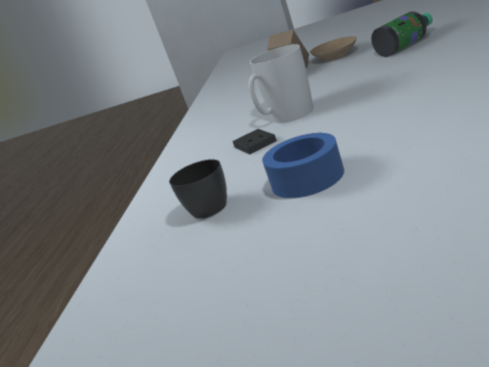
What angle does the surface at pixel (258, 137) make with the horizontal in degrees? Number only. 2
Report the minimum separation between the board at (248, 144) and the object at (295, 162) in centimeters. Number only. 13.5
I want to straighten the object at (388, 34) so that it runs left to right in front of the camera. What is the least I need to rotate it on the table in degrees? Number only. 34
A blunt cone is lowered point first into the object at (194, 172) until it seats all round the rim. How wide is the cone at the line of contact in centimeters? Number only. 7.7
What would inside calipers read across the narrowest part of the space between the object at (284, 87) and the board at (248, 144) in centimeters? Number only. 3.2
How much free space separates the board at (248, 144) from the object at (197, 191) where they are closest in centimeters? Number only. 14.4
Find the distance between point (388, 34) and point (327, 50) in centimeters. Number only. 24.0
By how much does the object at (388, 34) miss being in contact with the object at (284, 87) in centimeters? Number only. 25.5
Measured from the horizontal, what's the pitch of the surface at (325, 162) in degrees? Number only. 90
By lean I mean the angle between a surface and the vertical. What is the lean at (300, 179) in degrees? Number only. 0
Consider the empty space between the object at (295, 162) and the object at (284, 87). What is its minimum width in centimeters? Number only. 21.5
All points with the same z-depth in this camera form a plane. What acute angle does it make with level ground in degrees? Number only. 67
